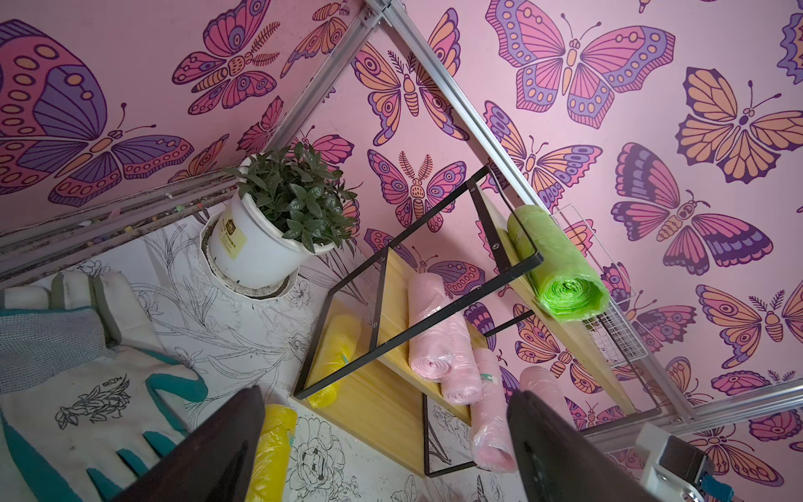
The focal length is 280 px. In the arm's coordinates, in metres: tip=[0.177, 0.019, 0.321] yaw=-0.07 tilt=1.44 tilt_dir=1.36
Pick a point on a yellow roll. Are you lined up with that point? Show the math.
Yellow roll: at (269, 475)
Going straight down, the gripper lands: below the picture
Offset right in the picture ≈ 0.100 m
Offset up in the picture ≈ 0.051 m
Picture right, in the arm's axes = (cos(yaw), sin(yaw)) = (cos(-0.07), sin(-0.07)) = (0.998, -0.070)
Picture up, in the arm's axes = (-sin(yaw), cos(yaw)) = (0.070, 0.998)
Move = offset right * picture right + offset up * picture up = 0.100 * (0.998, -0.070) + 0.051 * (0.070, 0.998) = (0.103, 0.044) m
New position = tip + move = (0.177, 0.019) + (0.103, 0.044) = (0.280, 0.063) m
Distance to move = sqrt(0.103^2 + 0.044^2) = 0.112 m
Lined up (within 0.02 m)? 0.112 >= 0.02, so no
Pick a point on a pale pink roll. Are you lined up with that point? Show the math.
Pale pink roll: at (492, 443)
Going straight down, the gripper lands: below the picture
Offset right in the picture ≈ 0.289 m
Offset up in the picture ≈ 0.085 m
Picture right, in the arm's axes = (cos(yaw), sin(yaw)) = (cos(-0.07), sin(-0.07)) = (0.998, -0.070)
Picture up, in the arm's axes = (-sin(yaw), cos(yaw)) = (0.070, 0.998)
Move = offset right * picture right + offset up * picture up = 0.289 * (0.998, -0.070) + 0.085 * (0.070, 0.998) = (0.294, 0.065) m
New position = tip + move = (0.177, 0.019) + (0.294, 0.065) = (0.471, 0.084) m
Distance to move = sqrt(0.294^2 + 0.065^2) = 0.301 m
Lined up (within 0.02 m)? 0.301 >= 0.02, so no
